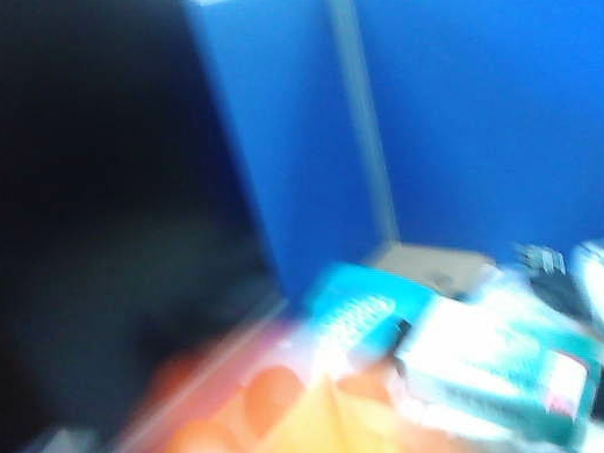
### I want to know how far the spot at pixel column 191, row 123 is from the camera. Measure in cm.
39.2

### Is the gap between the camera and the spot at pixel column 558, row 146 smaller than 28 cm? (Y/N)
N

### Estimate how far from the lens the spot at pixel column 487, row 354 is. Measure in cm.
47.8

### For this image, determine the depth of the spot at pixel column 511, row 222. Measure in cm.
69.5

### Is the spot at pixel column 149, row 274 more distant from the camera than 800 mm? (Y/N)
N

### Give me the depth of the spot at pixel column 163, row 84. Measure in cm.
37.1

